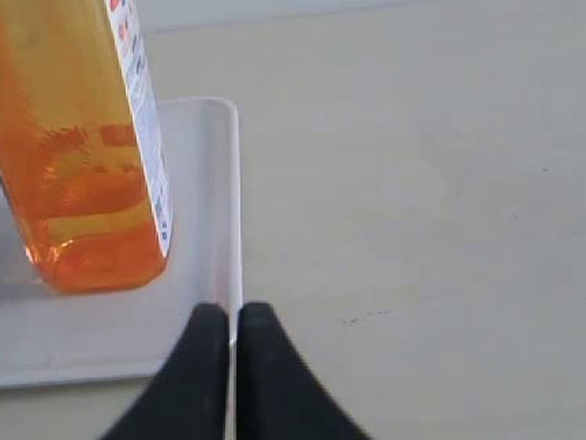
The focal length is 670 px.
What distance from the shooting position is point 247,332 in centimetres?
10.4

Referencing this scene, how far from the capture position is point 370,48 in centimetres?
57.9

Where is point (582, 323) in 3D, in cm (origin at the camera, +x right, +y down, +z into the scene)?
(13.7, 4.8, 33.9)

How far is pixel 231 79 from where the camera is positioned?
55.2 centimetres

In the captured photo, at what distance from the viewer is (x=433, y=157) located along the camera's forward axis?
0.45m

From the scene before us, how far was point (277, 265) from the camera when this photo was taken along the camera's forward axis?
380 mm

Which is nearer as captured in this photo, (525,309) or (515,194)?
(525,309)

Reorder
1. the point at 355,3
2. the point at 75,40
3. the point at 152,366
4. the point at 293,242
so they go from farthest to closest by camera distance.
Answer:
the point at 355,3 > the point at 293,242 > the point at 152,366 > the point at 75,40

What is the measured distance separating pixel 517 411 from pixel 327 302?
101 mm

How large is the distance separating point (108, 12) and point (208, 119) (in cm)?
21.9

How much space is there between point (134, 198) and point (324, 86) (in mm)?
240

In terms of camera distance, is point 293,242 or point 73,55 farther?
point 293,242

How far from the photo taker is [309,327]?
345mm

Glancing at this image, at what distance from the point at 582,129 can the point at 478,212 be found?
0.12m

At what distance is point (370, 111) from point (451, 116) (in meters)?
0.06

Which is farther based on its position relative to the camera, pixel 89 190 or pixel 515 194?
pixel 515 194

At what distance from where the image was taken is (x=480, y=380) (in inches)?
12.47

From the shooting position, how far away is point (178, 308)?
1.182 feet

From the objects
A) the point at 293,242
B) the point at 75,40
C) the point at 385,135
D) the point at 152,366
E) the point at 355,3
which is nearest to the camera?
the point at 75,40

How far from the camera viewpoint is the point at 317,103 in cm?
51.3

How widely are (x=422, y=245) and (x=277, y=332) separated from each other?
11.53 inches

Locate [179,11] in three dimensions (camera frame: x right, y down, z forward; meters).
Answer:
(-0.108, -0.200, 0.628)

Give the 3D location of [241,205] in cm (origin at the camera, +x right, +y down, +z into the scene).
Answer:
(-3.3, -0.9, 42.2)
